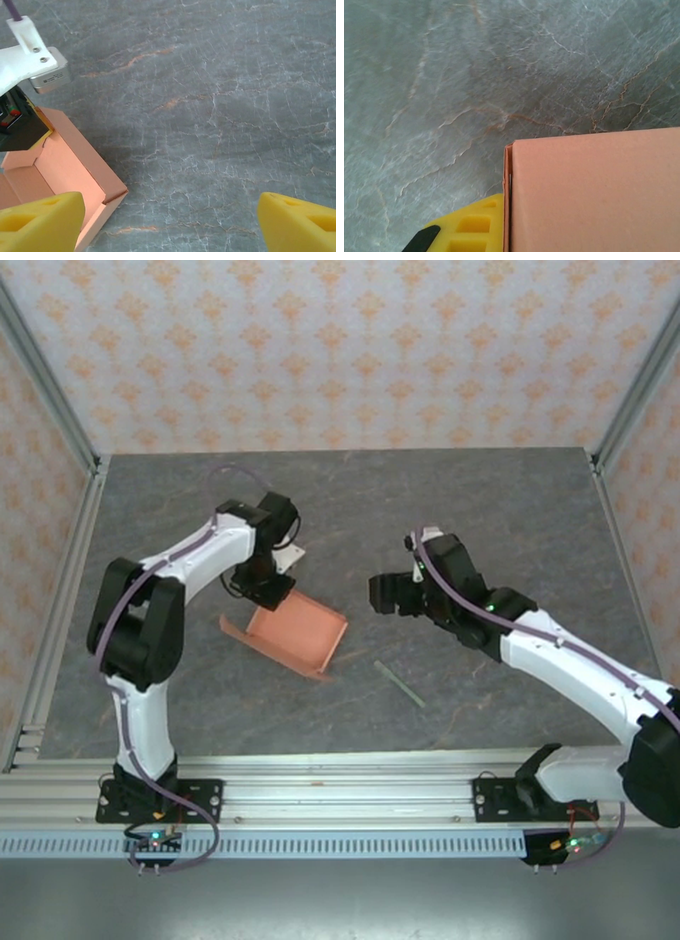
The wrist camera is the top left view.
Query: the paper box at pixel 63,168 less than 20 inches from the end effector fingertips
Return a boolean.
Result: True
